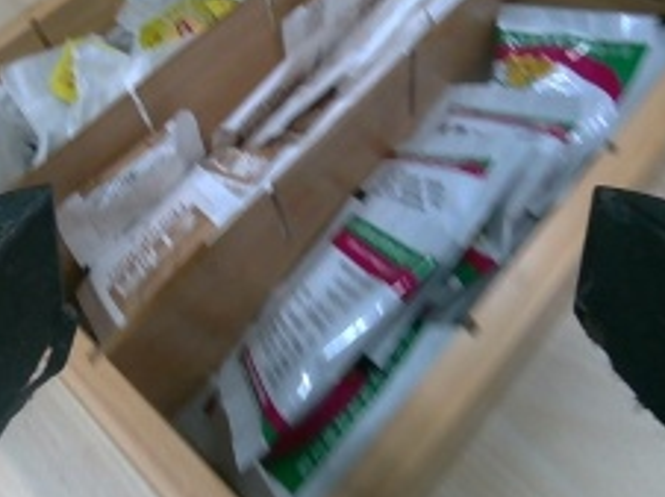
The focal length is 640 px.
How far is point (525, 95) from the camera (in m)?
0.214
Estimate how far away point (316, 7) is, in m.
0.268
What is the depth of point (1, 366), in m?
0.075
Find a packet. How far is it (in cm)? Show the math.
Position in the image: (101, 210)
Edges: (116, 165), (149, 206)
Apparent size = sqrt((149 - 116)^2 + (206 - 165)^2) = 53 px
True size: about 2.1 cm
Distance from the camera = focal length * true size / apparent size = 640 * 2.1 / 53 = 25.4 cm
